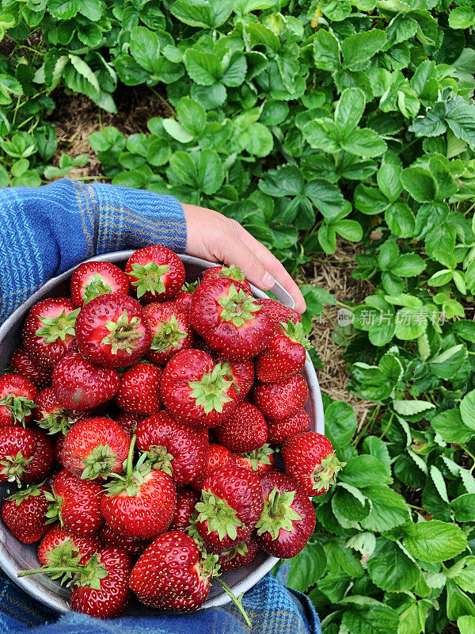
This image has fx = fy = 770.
[request] the depth at the red strawberry located at column 283, row 517 (inches)? Round it. Answer in a sentence.
[reply] The red strawberry located at column 283, row 517 is at a depth of 15 inches.
[request] What's the minimum gripper opening that fits around the green strawberry calyx located at column 278, row 513 (inches)? Round it. Answer in a sentence.
[reply] To grasp the green strawberry calyx located at column 278, row 513, the gripper must open about 1 inch.
[request] Would you say the ripe strawberry located at column 139, row 501 is wider than 3 inches?
[reply] no
[request] distance the ripe strawberry located at column 139, row 501 and the red strawberry located at column 283, row 517
Use inches. Round it. Answer in a sentence.
[reply] The ripe strawberry located at column 139, row 501 and the red strawberry located at column 283, row 517 sit about 3 inches from each other.
